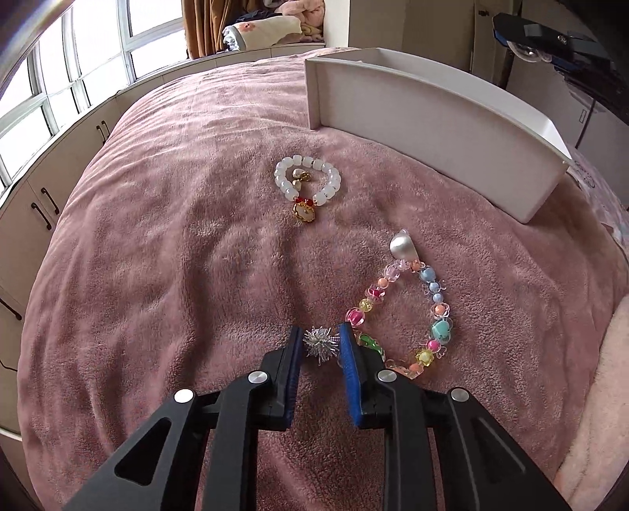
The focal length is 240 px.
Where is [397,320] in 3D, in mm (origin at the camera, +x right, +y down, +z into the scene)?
(47, 28, 134)

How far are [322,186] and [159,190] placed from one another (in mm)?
155

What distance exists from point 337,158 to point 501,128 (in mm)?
161

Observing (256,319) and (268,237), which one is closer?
(256,319)

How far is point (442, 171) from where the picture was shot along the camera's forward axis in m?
0.218

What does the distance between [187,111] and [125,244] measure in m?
0.294

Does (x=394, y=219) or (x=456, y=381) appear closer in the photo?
(x=456, y=381)

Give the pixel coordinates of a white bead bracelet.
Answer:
(309, 181)

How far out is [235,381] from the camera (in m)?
0.074

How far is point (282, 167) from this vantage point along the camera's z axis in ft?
0.671

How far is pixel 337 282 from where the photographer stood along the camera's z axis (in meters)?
0.147

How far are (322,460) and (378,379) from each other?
0.187 ft

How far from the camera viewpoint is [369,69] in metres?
0.168

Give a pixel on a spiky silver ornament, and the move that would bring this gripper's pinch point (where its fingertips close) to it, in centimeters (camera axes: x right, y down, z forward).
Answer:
(319, 343), offset (0.2, 0.3, -0.8)

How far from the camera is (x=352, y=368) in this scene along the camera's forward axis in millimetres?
86

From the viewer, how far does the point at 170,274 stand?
139 mm

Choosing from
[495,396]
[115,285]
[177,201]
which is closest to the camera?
[495,396]

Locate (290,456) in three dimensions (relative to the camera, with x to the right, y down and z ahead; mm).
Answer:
(-13, 88, 90)

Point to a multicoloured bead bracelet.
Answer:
[405,314]

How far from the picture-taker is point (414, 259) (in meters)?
0.155
